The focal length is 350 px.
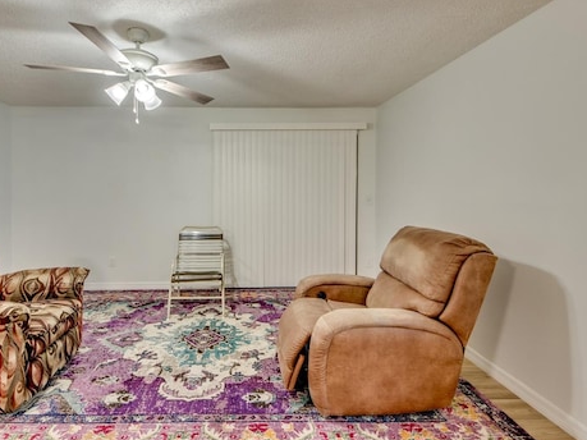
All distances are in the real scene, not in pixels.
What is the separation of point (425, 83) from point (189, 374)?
3101mm

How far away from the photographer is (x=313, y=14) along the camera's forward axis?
195cm

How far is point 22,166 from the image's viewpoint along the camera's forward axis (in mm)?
3887

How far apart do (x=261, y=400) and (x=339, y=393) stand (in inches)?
19.2

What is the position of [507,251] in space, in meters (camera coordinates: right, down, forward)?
(1.34, 0.19, 2.30)

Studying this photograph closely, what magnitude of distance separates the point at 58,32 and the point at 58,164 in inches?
93.2

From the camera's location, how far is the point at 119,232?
4082 mm

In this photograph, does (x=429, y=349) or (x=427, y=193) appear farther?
(x=427, y=193)

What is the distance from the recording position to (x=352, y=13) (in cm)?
194

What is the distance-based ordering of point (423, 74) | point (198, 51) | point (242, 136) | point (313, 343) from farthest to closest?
point (242, 136)
point (423, 74)
point (198, 51)
point (313, 343)

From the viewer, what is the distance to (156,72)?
80.6 inches

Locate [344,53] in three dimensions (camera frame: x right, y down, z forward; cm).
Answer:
(36, -122, 251)

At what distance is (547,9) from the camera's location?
1.95 meters

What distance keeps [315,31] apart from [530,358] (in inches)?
92.3

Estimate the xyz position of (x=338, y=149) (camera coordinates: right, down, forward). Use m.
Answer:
(0.53, -0.88, 4.27)

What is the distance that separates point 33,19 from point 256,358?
2603 mm

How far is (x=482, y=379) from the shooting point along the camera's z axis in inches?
95.5

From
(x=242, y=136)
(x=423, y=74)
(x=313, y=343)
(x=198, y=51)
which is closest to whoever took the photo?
(x=313, y=343)

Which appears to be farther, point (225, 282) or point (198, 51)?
point (225, 282)

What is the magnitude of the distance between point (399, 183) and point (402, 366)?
231 centimetres

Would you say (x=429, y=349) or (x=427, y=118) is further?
(x=427, y=118)

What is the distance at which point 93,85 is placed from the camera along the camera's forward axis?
122 inches

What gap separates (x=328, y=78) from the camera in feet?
10.1
